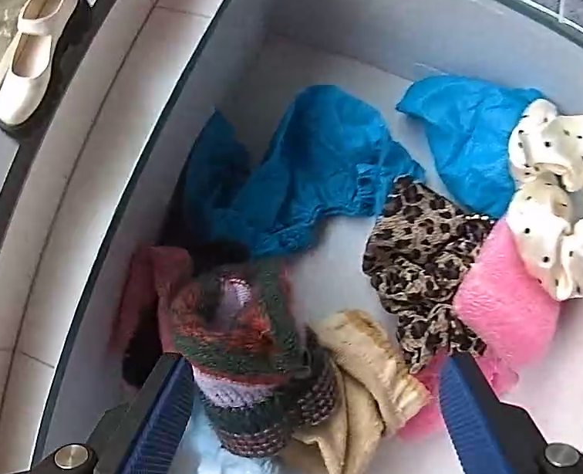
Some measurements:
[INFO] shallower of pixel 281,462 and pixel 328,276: pixel 281,462
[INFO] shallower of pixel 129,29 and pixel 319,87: pixel 319,87
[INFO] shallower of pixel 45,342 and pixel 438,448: pixel 438,448
